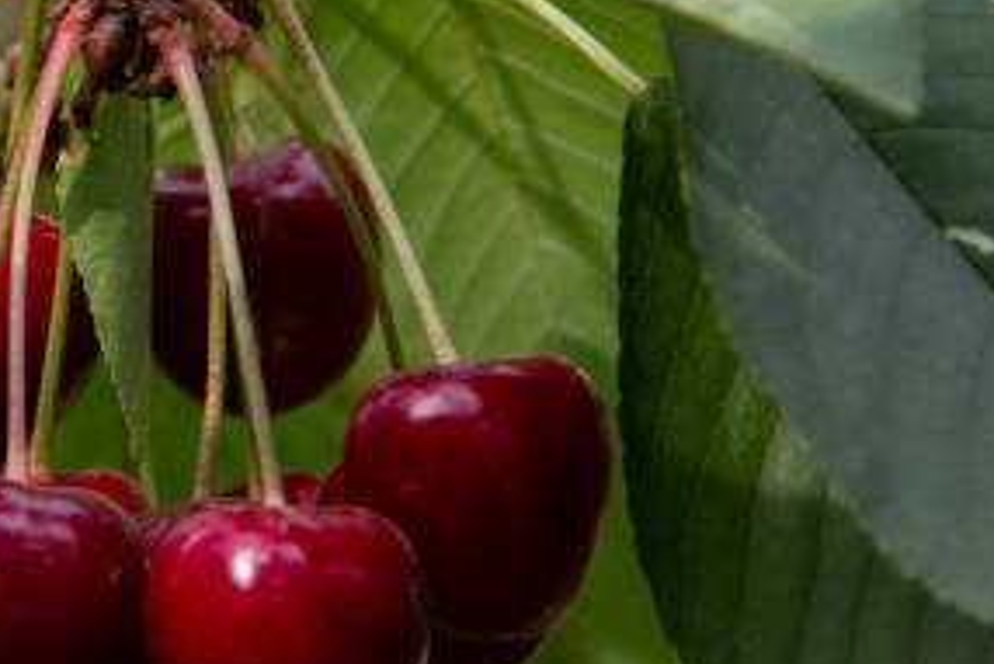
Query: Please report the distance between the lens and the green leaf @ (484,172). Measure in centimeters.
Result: Approximately 34.6 cm
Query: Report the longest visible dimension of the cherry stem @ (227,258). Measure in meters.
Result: Approximately 0.041 m
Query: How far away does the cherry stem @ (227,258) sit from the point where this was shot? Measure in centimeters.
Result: Approximately 29.1 cm
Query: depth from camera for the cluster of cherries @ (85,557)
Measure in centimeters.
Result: Approximately 27.9 cm
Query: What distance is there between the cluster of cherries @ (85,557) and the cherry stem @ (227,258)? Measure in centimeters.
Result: Approximately 2.9 cm
